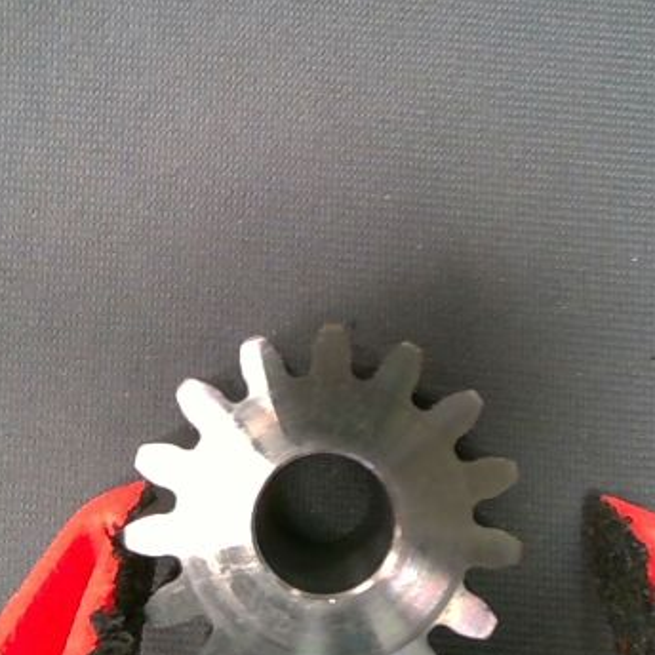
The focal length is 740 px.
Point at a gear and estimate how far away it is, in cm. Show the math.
Pixel: (347, 625)
Endpoints: (140, 519), (492, 528)
Apparent span = √((492 - 140)² + (528 - 519)²) = 352 px
Real span ≈ 4.2 cm
Depth = focal length · real span / apparent span = 740 · 4.2 / 352 = 8.8 cm
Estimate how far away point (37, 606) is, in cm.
7.5
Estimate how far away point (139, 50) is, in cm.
10.2
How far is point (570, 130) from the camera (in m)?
0.103
